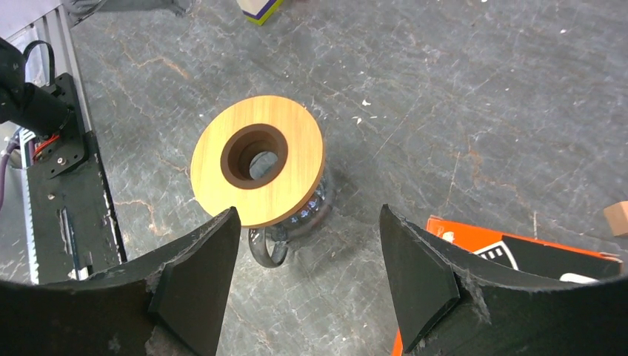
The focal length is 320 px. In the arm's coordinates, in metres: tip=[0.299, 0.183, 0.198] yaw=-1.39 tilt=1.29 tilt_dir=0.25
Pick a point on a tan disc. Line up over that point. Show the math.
Tan disc: pixel (264, 124)
Going straight down, the gripper lands at: (353, 266)
Offset right in the picture: about -0.060 m
Offset up in the picture: about 0.109 m
Picture right, in the arm's axes = (cos(yaw), sin(yaw)) = (cos(-1.39), sin(-1.39)) = (0.180, -0.984)
Picture up, in the arm's axes = (-sin(yaw), cos(yaw)) = (0.984, 0.180)
Move = offset right * picture right + offset up * picture up = -0.060 * (0.180, -0.984) + 0.109 * (0.984, 0.180) = (0.096, 0.079) m
Goal = tip + move = (0.299, 0.183) + (0.096, 0.079) = (0.395, 0.262) m
Distance to move = sqrt(0.096^2 + 0.079^2) = 0.124 m
Lined up to begin with (within 0.02 m)? 0.124 >= 0.02, so no
